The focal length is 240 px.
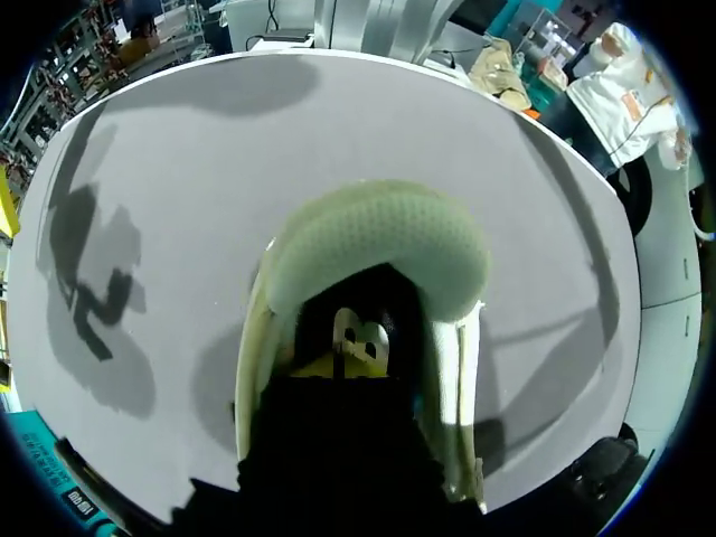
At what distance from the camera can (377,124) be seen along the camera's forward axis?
0.622 ft

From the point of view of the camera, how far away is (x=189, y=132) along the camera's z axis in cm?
16.4

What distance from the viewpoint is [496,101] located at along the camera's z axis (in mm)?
249

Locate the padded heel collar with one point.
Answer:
[380, 239]

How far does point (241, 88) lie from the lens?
18.4 centimetres

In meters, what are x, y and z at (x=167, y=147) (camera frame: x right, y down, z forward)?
(-0.180, -0.119, 0.158)

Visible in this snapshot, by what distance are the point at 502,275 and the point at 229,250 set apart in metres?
0.216

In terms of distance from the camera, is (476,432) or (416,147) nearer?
(476,432)

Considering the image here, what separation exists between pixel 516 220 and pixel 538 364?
0.144 m

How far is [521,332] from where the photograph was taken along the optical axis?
0.541ft

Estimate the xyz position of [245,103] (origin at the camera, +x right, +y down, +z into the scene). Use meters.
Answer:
(-0.105, -0.165, 0.179)

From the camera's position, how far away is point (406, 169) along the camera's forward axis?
0.181 meters

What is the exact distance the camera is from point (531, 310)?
0.562 ft

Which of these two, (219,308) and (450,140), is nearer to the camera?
(219,308)

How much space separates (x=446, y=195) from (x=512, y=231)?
0.258 ft

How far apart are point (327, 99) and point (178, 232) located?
183 millimetres

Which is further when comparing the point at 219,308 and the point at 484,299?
the point at 484,299

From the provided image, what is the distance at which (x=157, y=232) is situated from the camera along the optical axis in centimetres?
14.1
